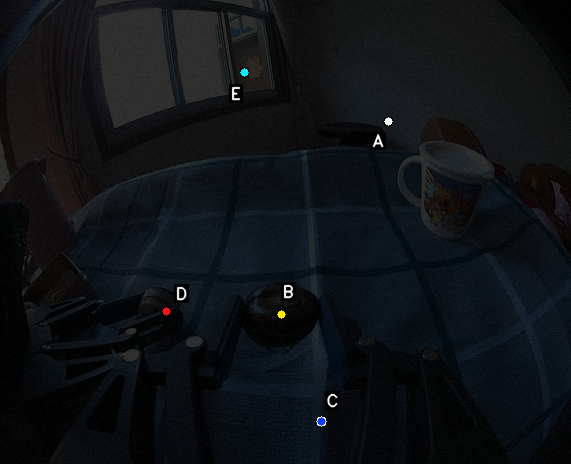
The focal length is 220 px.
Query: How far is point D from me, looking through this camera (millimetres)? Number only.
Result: 134
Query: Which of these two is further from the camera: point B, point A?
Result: point A
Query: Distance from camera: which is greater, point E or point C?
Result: point E
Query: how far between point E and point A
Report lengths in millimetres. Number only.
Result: 1506
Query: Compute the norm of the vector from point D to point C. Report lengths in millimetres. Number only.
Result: 124
